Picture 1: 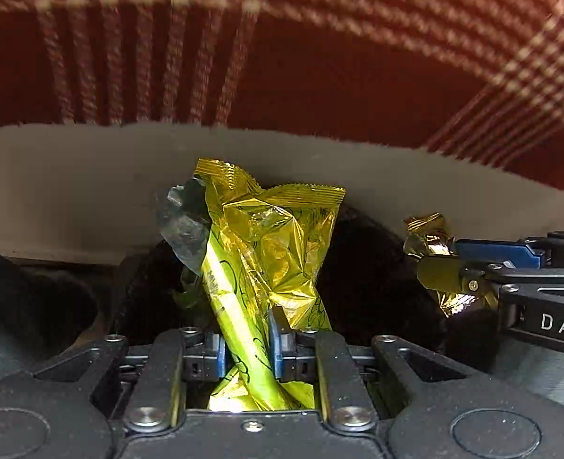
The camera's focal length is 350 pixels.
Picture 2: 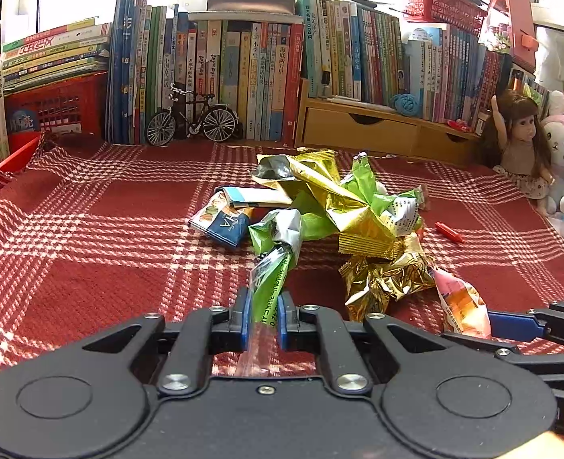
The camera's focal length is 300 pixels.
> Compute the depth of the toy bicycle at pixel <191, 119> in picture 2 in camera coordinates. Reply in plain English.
The toy bicycle at pixel <191, 119> in picture 2 lies at roughly 503 millimeters from the camera.
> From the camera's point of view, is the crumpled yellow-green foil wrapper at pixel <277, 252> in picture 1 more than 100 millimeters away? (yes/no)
Yes.
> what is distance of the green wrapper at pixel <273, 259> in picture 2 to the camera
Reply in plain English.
The camera is separated from the green wrapper at pixel <273, 259> in picture 2 by 162 millimeters.
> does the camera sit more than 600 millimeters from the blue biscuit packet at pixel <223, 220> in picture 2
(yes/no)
No.
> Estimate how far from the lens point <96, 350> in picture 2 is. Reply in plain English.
Along the camera's viewing axis, point <96, 350> in picture 2 is 69 millimeters out.
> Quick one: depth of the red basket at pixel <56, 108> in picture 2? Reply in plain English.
The distance from the camera to the red basket at pixel <56, 108> in picture 2 is 394 millimeters.
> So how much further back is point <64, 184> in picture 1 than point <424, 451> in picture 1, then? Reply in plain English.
The front-to-back separation from point <424, 451> in picture 1 back to point <64, 184> in picture 1 is 254 millimeters.
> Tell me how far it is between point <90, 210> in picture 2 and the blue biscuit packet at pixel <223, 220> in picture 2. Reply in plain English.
In the real scene, point <90, 210> in picture 2 and the blue biscuit packet at pixel <223, 220> in picture 2 are separated by 160 millimeters, point to point.
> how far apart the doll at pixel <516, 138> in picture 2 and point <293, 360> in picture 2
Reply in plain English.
Point <293, 360> in picture 2 lies at a distance from the doll at pixel <516, 138> in picture 2 of about 647 millimeters.
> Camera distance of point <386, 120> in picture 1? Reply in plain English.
The camera is separated from point <386, 120> in picture 1 by 177 millimeters.
